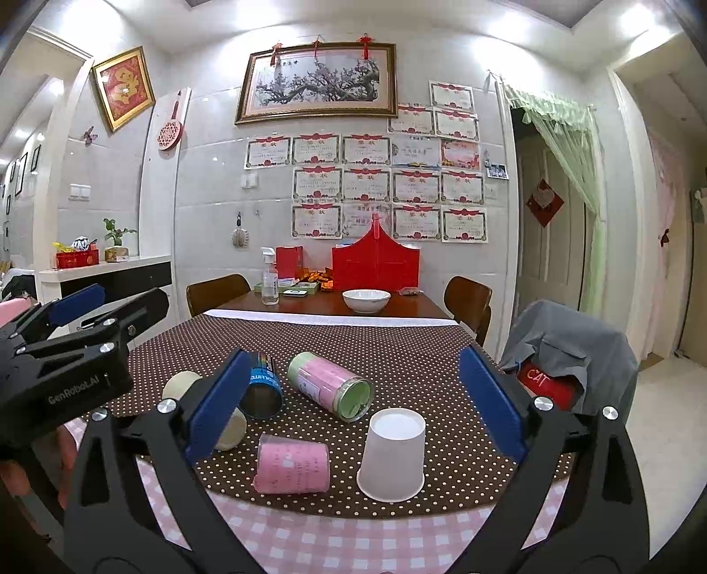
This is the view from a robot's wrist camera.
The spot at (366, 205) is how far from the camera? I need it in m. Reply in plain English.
It's about 1.453 m away.

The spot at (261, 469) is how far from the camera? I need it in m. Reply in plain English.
It's about 0.192 m away.

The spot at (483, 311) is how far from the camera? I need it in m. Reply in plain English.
It's about 0.925 m away.

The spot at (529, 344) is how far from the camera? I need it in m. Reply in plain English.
It's about 0.649 m away.

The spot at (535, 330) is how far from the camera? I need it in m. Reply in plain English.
It's about 0.679 m away.

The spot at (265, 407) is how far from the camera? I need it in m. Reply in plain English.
It's about 0.342 m away.

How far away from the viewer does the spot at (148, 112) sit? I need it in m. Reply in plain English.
Roughly 1.356 m from the viewpoint.

